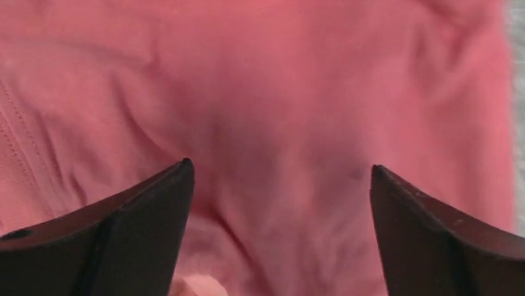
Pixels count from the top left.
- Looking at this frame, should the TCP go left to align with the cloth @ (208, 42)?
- yep
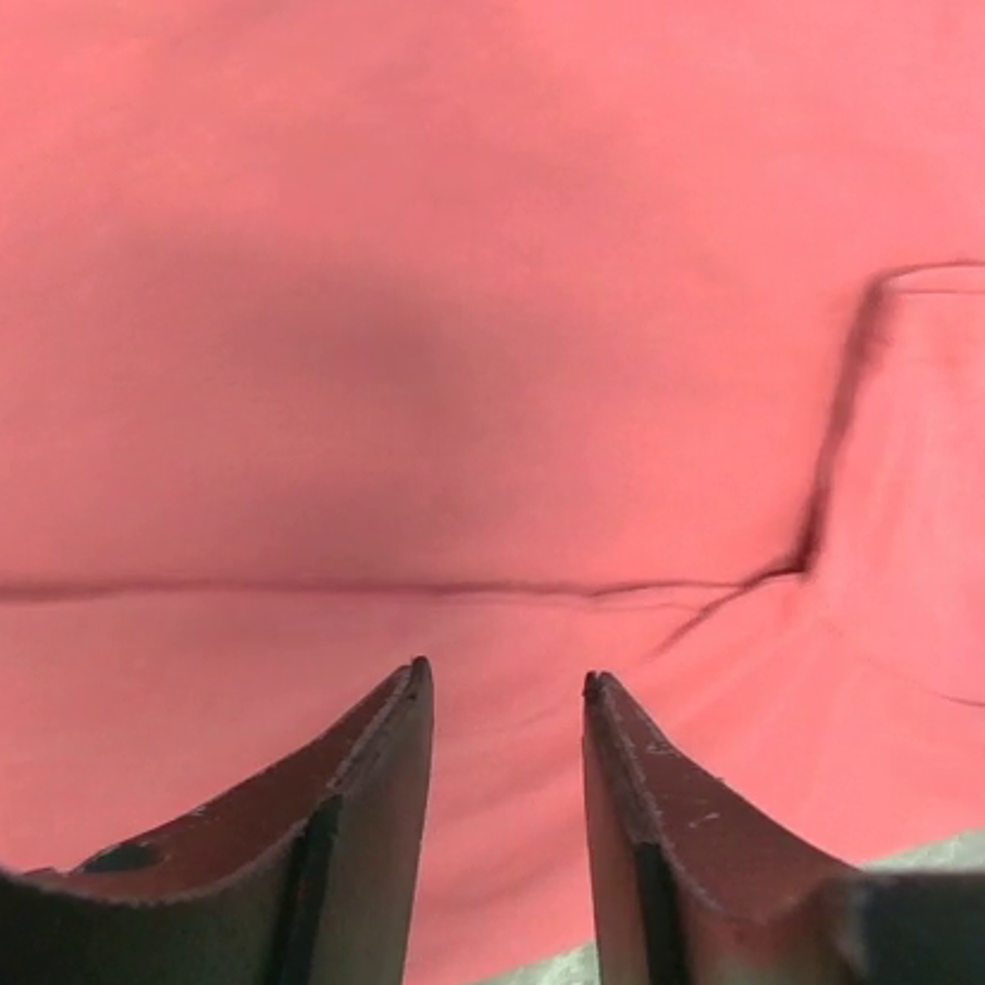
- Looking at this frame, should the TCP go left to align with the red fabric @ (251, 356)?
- yep
